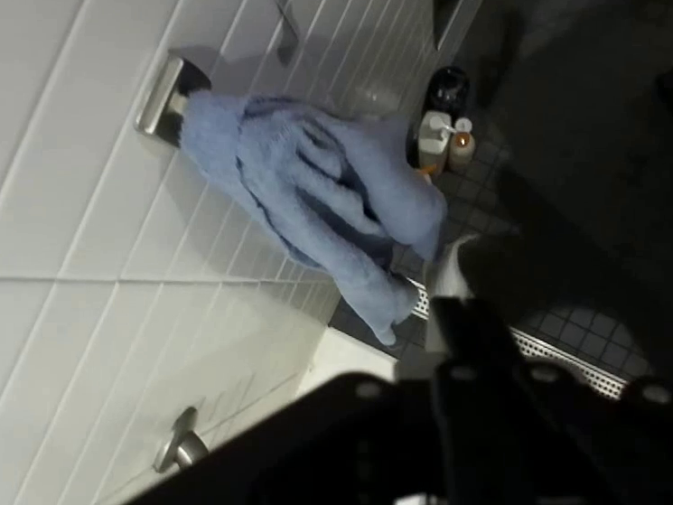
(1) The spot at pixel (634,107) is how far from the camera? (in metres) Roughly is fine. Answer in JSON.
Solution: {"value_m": 1.56}
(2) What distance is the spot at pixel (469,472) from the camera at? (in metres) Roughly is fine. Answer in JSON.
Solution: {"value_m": 0.09}
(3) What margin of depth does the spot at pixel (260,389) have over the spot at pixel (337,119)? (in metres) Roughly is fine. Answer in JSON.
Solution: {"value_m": 0.76}
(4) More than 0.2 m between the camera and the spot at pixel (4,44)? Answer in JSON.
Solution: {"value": true}
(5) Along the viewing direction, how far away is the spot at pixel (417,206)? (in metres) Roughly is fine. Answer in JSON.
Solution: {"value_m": 0.66}
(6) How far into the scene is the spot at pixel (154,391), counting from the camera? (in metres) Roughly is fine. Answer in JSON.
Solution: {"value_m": 0.64}
